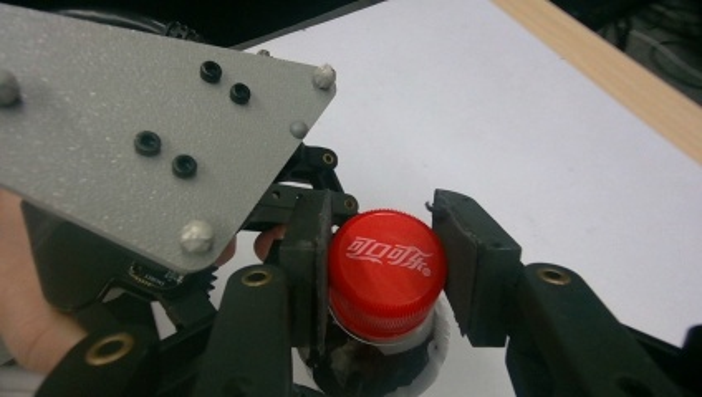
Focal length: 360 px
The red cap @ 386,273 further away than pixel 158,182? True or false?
True
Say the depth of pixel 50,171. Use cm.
4.8 centimetres
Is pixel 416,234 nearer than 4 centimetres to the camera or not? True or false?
False
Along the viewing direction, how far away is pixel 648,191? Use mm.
326 millimetres
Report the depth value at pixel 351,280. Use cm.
9.3 centimetres
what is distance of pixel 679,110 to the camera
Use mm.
399 millimetres
